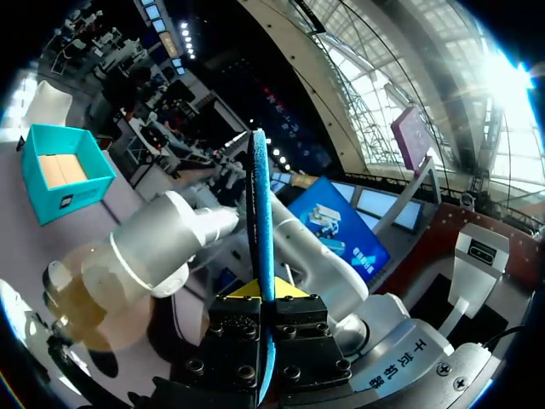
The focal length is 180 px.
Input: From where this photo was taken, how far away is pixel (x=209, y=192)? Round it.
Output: 2.5 meters
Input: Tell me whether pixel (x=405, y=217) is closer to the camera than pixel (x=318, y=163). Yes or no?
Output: Yes
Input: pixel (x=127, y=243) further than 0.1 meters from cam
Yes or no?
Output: Yes
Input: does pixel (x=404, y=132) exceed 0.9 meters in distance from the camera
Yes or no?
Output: Yes
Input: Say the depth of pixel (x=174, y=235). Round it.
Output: 0.2 meters
